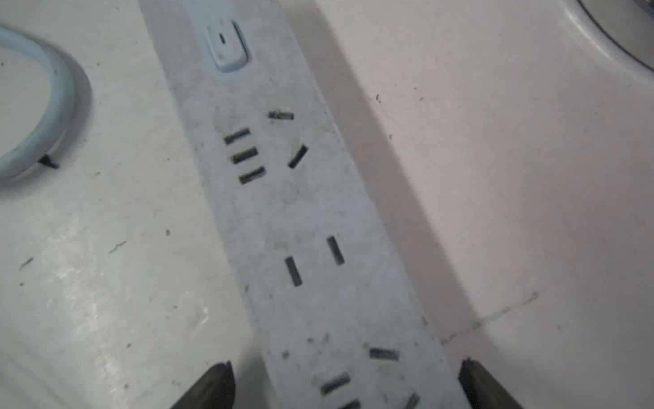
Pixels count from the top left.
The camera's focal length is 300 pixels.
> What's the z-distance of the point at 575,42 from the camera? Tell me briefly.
13.6 centimetres or so.
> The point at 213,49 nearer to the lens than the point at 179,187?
yes
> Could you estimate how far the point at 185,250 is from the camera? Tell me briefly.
Somewhere near 11.3 centimetres.
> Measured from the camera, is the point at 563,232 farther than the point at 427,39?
no
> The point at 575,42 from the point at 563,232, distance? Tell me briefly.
I get 8.7 centimetres.
